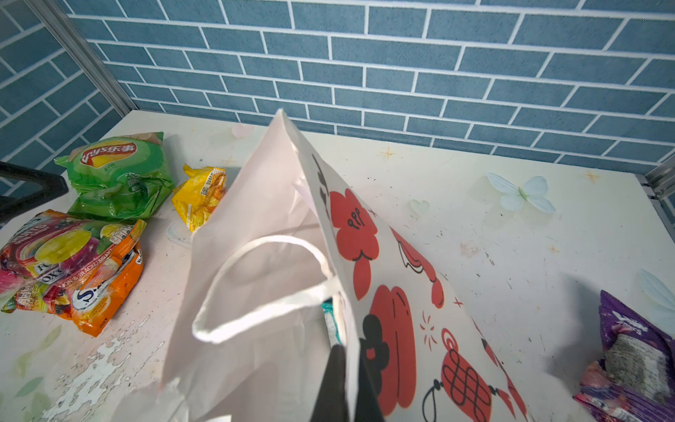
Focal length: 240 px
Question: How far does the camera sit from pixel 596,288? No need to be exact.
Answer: 0.33 m

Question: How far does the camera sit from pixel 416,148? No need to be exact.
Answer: 0.49 m

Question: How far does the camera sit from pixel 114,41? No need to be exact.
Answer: 0.49 m

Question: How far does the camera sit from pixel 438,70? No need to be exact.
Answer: 0.40 m

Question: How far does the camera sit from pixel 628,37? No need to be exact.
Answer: 0.32 m

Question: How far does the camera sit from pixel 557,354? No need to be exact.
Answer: 0.29 m

